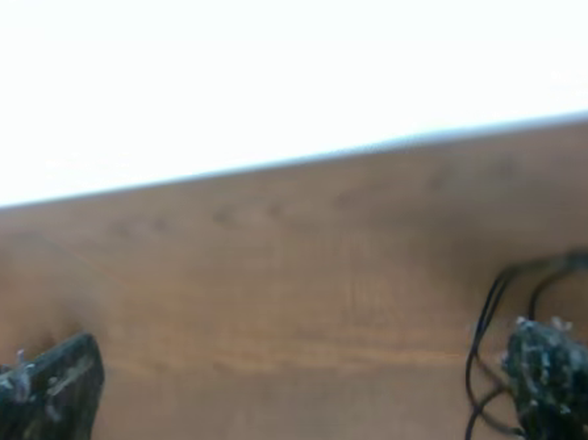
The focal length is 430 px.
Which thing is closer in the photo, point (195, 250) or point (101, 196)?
point (195, 250)

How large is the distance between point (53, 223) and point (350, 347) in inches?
24.15

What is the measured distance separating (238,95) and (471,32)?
0.321 meters

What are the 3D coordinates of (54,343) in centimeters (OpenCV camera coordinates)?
(-35.2, 18.2, 62.3)

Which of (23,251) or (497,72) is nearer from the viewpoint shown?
(497,72)

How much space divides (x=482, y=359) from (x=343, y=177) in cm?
32.0

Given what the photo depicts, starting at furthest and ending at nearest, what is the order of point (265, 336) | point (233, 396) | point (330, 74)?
1. point (330, 74)
2. point (265, 336)
3. point (233, 396)

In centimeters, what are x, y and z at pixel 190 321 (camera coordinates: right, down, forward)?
(-14.1, 13.8, 58.0)

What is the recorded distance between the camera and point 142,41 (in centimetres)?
57.4

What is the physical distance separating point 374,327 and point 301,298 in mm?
101

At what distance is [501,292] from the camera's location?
0.486 m

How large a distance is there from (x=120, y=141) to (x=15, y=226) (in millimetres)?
305

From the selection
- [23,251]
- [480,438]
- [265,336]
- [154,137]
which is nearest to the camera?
[480,438]

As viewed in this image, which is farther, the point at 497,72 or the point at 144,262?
the point at 144,262

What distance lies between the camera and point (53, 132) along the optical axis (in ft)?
2.363

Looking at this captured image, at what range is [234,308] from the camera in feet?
1.882

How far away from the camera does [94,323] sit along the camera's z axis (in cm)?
62.4

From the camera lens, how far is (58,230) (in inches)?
30.68

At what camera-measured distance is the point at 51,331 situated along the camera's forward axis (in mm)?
639

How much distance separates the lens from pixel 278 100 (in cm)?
62.9

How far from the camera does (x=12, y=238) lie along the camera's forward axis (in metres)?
0.804

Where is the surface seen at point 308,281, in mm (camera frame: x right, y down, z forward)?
(19, 82, 566)

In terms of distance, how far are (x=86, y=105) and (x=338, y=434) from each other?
1.955ft
